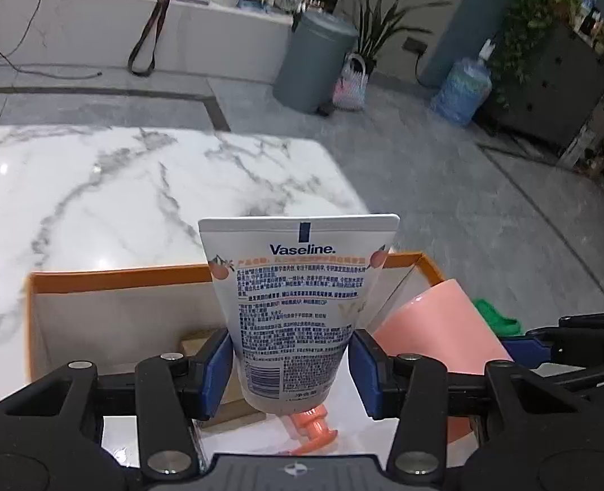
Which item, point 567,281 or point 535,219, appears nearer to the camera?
point 567,281

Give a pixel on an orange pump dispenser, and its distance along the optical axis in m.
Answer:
(312, 430), 0.297 m

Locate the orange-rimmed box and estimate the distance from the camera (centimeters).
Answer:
[112,281], 22.2 centimeters

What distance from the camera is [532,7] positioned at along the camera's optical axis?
6.534 ft

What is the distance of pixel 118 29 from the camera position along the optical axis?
4.491 ft

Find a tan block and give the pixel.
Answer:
(231,404)

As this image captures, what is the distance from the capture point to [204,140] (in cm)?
56.5

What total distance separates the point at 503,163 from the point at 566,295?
106.6cm

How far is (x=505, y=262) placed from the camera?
1488 mm

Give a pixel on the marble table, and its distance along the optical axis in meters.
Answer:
(66,178), 0.419 meters

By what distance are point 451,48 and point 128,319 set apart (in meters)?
2.616

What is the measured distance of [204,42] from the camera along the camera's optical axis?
1.566 metres

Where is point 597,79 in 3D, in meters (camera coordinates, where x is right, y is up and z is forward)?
(2.325, 1.278, 2.503)

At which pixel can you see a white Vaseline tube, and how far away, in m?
(297, 297), 0.117 m

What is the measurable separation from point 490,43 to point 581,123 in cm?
136.3

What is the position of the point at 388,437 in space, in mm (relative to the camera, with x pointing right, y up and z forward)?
(77, -169, 340)

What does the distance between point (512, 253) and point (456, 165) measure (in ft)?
1.955

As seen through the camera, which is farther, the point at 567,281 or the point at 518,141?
the point at 518,141

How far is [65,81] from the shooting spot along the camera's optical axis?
51.52 inches

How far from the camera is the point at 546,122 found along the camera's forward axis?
267.4 cm

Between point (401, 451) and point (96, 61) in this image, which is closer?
point (401, 451)

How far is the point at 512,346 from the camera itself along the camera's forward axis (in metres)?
0.198
